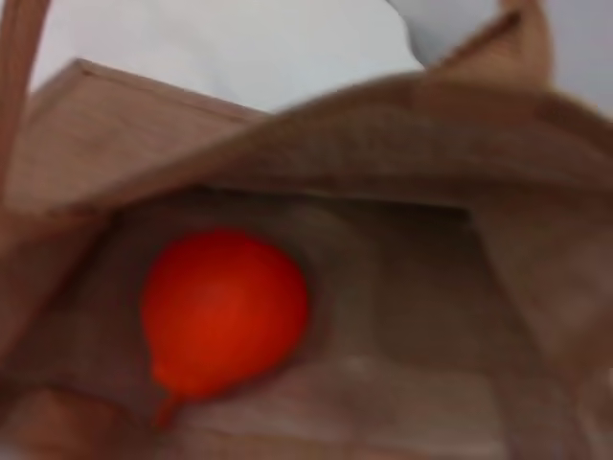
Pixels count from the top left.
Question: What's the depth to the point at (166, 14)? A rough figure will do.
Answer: 48cm

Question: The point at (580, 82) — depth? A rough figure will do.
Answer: 41cm

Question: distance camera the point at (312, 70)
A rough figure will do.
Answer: 46cm

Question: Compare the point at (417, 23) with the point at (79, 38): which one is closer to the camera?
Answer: the point at (79, 38)

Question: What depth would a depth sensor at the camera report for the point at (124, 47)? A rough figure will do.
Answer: 45cm

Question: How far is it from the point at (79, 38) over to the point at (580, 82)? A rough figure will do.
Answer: 37cm

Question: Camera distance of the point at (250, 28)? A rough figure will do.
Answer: 48cm

